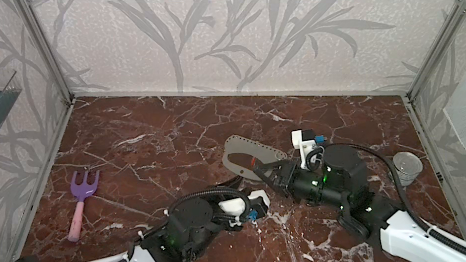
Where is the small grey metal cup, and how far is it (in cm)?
(407, 163), 99.2 cm
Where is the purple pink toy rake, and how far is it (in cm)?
(86, 189), 99.4 cm
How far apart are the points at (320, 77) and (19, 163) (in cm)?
96.4
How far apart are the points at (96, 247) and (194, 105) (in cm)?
53.1
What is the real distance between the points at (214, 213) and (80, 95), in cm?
79.0
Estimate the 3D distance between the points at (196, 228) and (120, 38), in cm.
72.1
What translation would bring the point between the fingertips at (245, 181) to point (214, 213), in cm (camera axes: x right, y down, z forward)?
-6.4, 4.6, -9.7
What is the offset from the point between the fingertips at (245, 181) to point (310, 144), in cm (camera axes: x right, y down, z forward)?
12.9, -8.4, -4.9
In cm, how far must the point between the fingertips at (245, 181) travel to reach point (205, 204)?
18.4
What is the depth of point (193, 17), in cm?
105.5
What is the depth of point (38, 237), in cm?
92.0
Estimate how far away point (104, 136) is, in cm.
112.6
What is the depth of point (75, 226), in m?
0.913
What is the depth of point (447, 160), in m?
1.116
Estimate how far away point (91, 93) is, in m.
1.273
